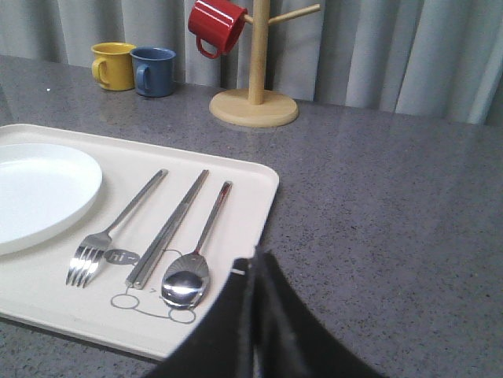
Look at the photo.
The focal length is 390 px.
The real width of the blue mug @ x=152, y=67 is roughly 7 cm.
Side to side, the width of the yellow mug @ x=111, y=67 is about 6 cm.
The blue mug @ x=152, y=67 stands 7 cm high.
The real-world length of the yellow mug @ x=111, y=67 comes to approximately 9 cm.
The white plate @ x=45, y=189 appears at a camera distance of 42 cm.
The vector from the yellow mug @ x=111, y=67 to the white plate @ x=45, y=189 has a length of 32 cm.
